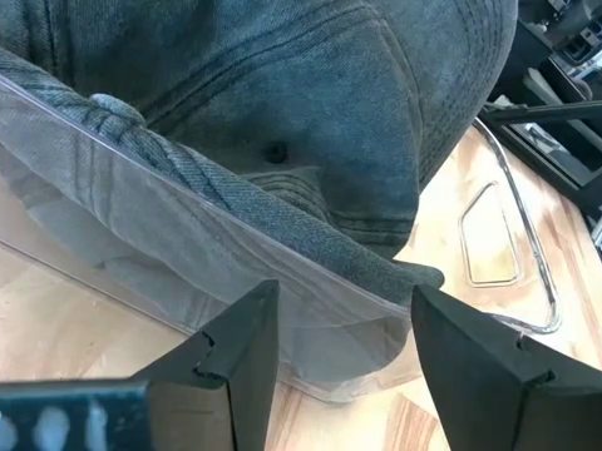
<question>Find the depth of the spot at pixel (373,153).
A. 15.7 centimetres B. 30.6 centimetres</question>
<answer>A. 15.7 centimetres</answer>
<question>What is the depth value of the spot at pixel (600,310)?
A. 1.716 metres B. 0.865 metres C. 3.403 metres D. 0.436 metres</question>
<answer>D. 0.436 metres</answer>
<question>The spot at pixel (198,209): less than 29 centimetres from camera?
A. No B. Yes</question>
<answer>B. Yes</answer>
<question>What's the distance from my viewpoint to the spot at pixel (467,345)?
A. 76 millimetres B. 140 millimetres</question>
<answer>A. 76 millimetres</answer>
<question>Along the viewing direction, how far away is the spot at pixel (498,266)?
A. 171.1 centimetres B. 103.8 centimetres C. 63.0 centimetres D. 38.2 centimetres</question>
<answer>D. 38.2 centimetres</answer>
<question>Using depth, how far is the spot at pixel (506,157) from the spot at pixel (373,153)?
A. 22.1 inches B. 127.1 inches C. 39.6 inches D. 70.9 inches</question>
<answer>A. 22.1 inches</answer>
